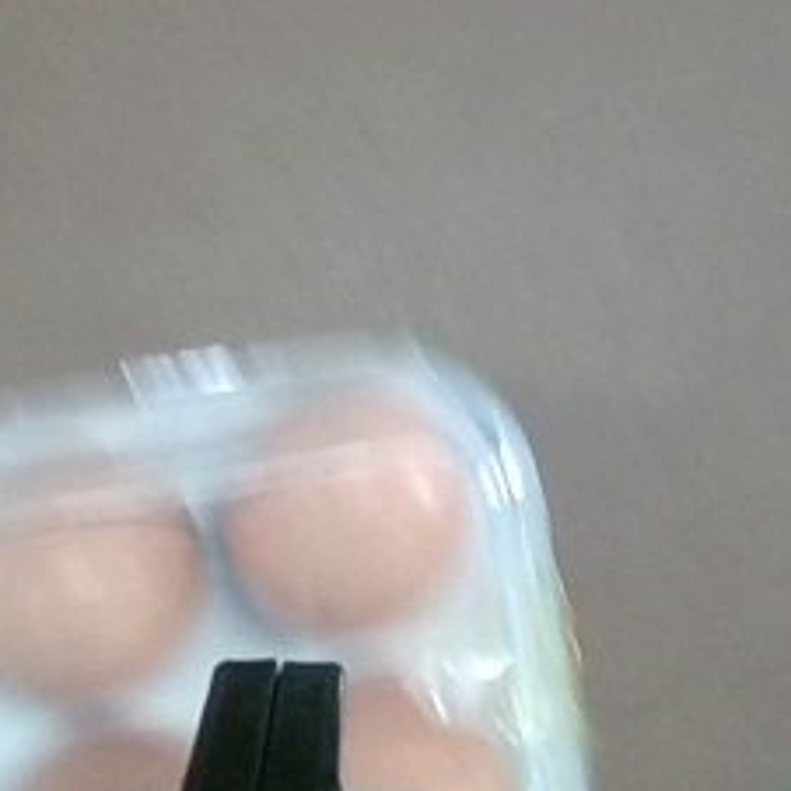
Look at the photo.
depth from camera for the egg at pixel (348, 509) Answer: 230 mm.
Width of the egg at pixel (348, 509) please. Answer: Just about 43 mm.
